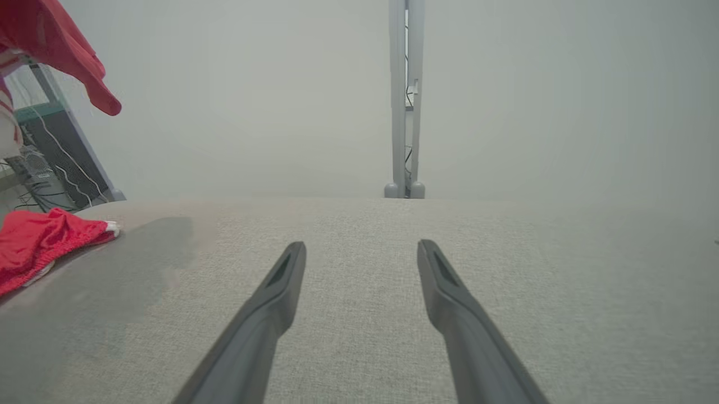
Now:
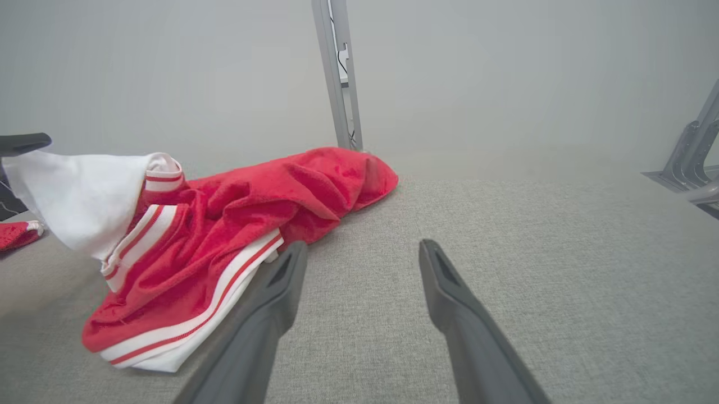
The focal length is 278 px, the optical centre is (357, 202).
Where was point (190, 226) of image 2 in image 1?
moved
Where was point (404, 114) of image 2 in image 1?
[463, 151]
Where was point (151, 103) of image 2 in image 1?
[223, 116]
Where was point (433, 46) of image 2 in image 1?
[504, 88]
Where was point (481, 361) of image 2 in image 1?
on the gripper
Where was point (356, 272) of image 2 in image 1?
[430, 340]
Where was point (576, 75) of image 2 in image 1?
[657, 130]
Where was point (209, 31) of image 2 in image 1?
[286, 57]
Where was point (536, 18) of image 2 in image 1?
[619, 68]
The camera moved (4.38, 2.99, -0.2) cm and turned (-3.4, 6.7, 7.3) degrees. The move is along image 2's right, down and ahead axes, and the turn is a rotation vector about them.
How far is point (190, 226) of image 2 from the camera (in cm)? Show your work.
Match in image 1: it moved, so can't triangulate
Depth: about 21.7 cm
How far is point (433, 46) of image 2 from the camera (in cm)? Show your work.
Match in image 1: (504, 88)
Lens distortion: small
Without the rotation = (504, 88) rotated by (3.4, -6.7, -7.3) degrees = (452, 59)
Shift in x = 452 - 433 = 19 px
Pixels from centre = 452 - 357 = 95 px
Depth = (focal length * move right - pixels from centre * move ahead) / shift = (278 * 4.38 - 95 * (-0.2)) / 19 = (1217.64 - (-19)) / 19 = 1236.64 / 19 = 65.1 cm
